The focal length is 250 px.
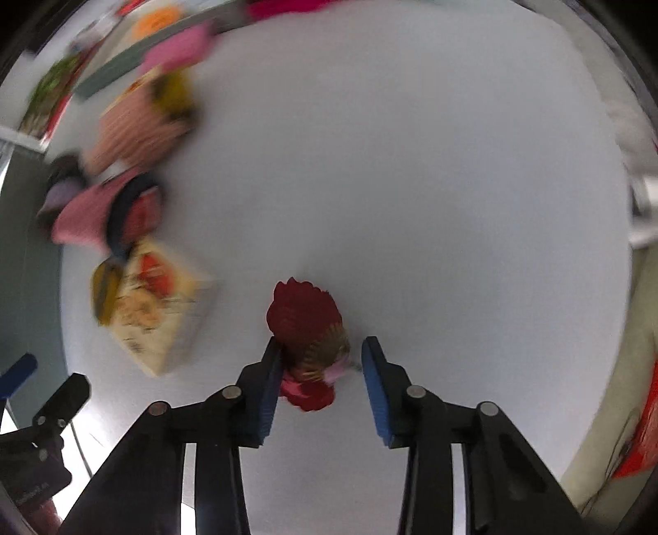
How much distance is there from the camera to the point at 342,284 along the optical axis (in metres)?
0.125

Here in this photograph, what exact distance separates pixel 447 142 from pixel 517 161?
0.177 ft

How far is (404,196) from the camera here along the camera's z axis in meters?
0.121

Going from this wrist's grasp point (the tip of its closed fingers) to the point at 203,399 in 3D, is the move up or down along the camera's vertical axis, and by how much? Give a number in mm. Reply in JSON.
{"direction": "down", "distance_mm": 37}

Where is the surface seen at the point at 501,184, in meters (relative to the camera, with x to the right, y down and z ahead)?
(0.106, -0.058, 0.116)

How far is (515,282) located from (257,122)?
0.590 ft

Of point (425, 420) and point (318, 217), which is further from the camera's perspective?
point (318, 217)

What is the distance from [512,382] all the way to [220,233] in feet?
0.648

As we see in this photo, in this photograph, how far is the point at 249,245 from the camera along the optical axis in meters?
0.129

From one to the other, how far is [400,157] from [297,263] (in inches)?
3.16

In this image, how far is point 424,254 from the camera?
0.121 metres

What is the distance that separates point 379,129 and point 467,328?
12.0cm

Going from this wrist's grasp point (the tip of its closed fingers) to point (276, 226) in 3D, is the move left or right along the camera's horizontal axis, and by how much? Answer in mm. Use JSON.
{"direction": "left", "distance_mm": 25}

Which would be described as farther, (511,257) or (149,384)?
(149,384)

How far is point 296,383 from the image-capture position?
107 mm

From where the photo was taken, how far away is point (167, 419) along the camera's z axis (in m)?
0.060

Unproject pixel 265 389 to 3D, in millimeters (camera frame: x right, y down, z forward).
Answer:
(-20, 37, 80)

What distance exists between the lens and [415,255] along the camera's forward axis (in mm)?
122

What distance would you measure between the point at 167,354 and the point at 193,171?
0.111 meters

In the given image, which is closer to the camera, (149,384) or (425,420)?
(425,420)

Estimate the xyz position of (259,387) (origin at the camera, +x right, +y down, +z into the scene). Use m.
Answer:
(-0.022, 0.036, 0.080)

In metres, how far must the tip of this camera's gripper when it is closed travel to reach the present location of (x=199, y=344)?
0.073

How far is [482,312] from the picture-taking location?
119mm

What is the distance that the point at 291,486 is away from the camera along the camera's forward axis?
130 mm

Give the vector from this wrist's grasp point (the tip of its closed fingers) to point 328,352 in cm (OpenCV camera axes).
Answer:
(0.1, -0.6, -2.3)
